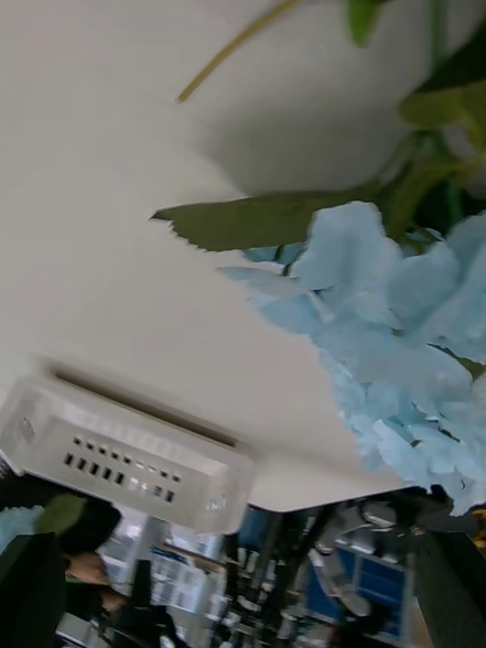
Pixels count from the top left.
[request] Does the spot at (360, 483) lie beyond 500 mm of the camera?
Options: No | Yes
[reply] Yes
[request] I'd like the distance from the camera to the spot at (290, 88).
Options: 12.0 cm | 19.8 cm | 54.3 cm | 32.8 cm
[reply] 19.8 cm
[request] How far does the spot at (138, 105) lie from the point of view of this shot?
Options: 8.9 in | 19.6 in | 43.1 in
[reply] 8.9 in
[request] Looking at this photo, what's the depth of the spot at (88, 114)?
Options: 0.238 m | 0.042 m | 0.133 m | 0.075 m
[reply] 0.238 m
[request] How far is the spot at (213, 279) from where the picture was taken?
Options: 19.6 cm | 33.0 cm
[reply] 33.0 cm
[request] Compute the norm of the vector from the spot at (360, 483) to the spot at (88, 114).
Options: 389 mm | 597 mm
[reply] 597 mm
